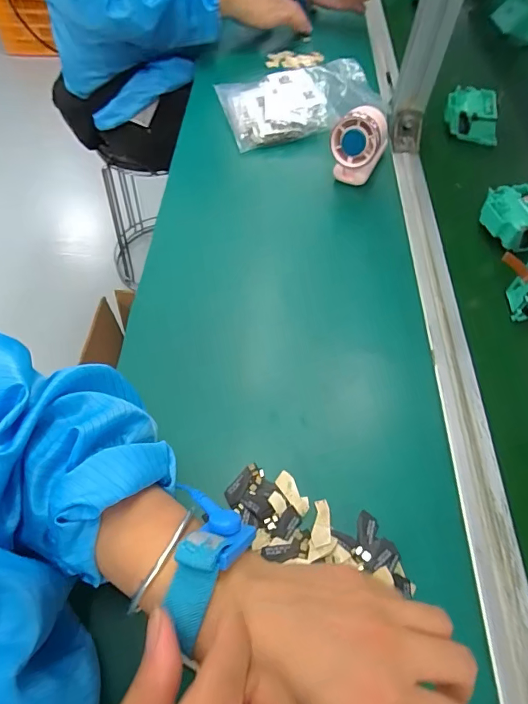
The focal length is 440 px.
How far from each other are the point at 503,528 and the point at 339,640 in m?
0.22

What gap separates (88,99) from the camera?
0.89m

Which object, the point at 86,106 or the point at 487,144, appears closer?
the point at 487,144

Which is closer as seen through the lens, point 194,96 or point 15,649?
point 15,649

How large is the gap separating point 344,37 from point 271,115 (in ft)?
1.79

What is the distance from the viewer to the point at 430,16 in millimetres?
551

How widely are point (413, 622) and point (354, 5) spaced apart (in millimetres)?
998

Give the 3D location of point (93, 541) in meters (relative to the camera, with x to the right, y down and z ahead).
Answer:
(-0.089, 0.098, 0.221)

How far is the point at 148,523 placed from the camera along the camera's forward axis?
22.4 cm

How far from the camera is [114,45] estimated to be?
31.82 inches

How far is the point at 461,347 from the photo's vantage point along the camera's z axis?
44.2cm

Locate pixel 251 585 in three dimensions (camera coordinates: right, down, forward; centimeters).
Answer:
(-0.6, 11.0, 20.2)

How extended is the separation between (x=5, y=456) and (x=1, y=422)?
0.02 metres

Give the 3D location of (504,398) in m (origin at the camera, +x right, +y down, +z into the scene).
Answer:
(0.243, 0.048, 0.449)

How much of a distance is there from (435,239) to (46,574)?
515 millimetres

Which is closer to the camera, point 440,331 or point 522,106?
point 440,331

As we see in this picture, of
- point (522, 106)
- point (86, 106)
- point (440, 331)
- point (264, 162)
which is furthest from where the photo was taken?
point (86, 106)

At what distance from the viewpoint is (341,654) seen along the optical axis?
0.18 m

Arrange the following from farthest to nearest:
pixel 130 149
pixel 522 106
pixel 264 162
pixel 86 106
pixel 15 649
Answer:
pixel 130 149 > pixel 86 106 > pixel 522 106 > pixel 264 162 > pixel 15 649

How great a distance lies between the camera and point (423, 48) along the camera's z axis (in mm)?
576

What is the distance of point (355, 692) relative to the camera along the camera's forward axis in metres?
0.17

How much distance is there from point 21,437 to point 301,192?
48.3 centimetres

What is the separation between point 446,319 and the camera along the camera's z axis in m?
0.46
